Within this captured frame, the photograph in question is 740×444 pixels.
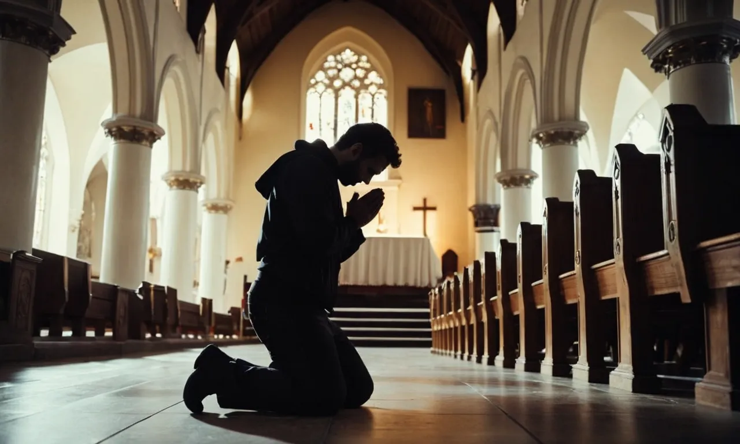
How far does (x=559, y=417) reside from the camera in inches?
99.2

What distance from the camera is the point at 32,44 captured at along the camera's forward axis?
7.14 metres

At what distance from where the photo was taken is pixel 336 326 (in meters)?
2.88

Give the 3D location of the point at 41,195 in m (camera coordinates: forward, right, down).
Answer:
(18.53, -8.54, -0.68)

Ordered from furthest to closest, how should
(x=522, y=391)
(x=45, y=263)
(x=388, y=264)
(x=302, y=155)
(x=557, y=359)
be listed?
(x=388, y=264)
(x=45, y=263)
(x=557, y=359)
(x=522, y=391)
(x=302, y=155)

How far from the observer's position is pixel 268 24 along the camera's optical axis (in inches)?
839

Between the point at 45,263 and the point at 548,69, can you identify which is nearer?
the point at 45,263

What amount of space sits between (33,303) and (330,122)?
653 inches

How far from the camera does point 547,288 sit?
495 centimetres

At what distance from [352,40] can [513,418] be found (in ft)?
69.6

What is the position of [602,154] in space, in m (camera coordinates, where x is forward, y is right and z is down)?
(18.34, 5.97, -1.75)

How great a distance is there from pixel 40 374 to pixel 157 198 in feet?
69.1

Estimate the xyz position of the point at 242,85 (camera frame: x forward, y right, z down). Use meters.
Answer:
(21.39, -3.82, -4.08)

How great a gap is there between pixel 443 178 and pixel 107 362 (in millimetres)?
16289

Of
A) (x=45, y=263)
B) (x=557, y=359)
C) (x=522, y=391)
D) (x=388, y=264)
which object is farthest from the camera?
(x=388, y=264)

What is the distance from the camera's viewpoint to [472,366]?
6.39 metres

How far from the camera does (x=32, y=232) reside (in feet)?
23.9

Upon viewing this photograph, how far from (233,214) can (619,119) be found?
441 inches

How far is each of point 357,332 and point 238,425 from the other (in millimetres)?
12112

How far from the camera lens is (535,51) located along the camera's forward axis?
12938mm

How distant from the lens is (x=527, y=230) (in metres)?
5.70

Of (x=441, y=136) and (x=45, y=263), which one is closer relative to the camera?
(x=45, y=263)

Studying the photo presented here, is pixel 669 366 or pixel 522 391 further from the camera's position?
pixel 669 366
